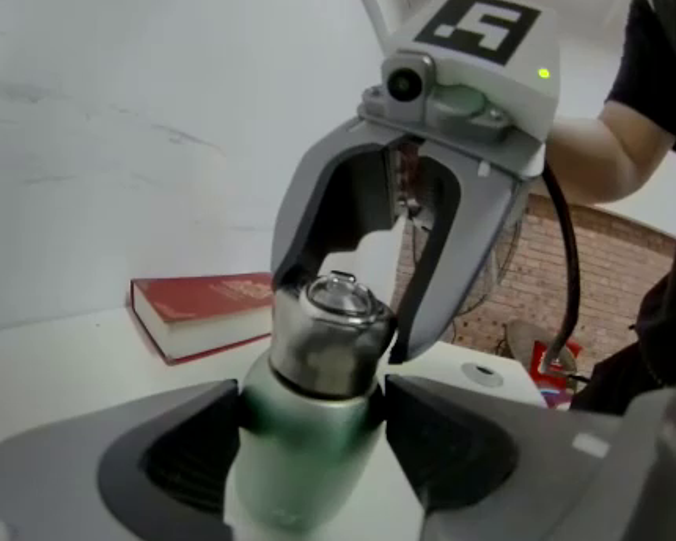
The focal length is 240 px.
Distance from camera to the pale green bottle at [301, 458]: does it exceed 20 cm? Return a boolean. false
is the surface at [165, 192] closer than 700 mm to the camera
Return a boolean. true
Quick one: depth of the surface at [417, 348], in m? ~0.085 m
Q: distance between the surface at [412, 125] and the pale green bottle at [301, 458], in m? ~0.169 m
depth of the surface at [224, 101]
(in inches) ~14.3 in
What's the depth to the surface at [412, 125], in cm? ~10.9 cm
